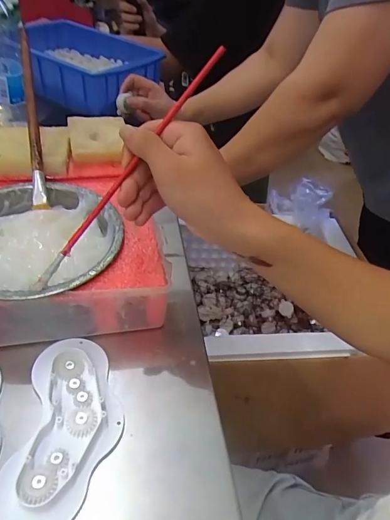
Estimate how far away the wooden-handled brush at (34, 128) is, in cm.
43.4
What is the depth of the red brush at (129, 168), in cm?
31.3
